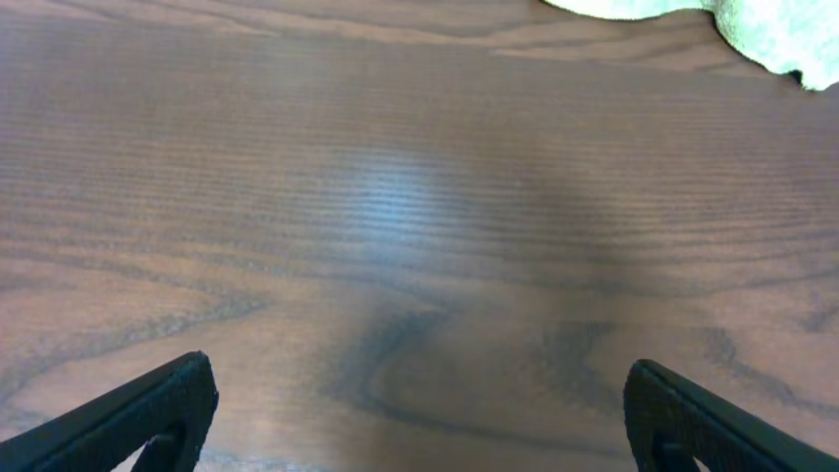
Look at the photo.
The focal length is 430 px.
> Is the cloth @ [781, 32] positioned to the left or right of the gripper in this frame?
right
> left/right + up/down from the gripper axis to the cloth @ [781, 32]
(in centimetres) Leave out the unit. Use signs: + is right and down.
24.6, -7.7
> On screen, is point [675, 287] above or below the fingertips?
above
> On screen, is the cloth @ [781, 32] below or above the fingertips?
above
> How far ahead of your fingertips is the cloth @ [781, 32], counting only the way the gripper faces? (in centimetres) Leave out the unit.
24.6
